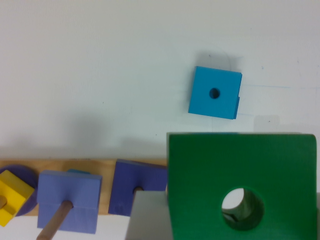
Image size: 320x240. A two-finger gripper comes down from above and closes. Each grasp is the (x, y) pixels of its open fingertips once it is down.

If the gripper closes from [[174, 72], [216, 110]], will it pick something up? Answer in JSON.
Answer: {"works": false, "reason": "finger_hits_object"}

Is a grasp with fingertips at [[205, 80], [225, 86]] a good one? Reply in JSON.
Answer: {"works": false, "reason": "too_narrow"}

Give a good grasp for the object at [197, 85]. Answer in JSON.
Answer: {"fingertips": [[185, 88], [242, 97]]}

